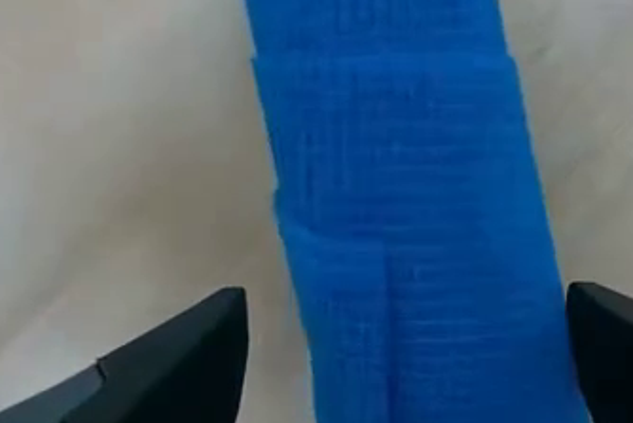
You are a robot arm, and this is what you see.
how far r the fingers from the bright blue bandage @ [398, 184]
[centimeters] Approx. 2.5 centimeters
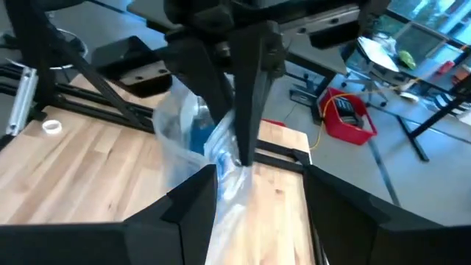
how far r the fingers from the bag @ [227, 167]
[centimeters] Approx. 3.4 centimeters
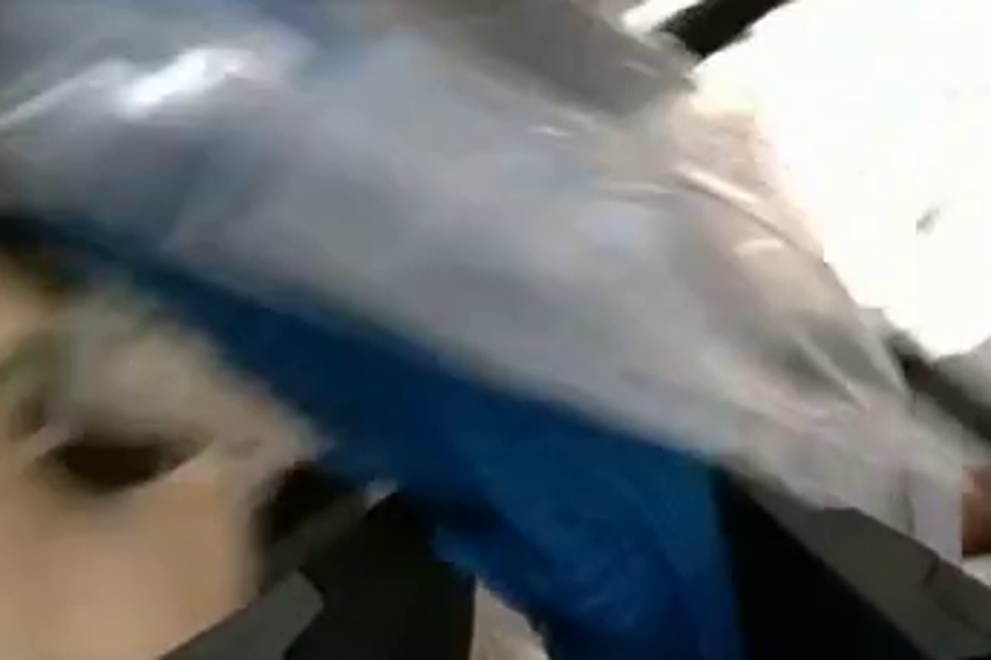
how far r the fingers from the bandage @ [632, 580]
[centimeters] Approx. 2.4 centimeters
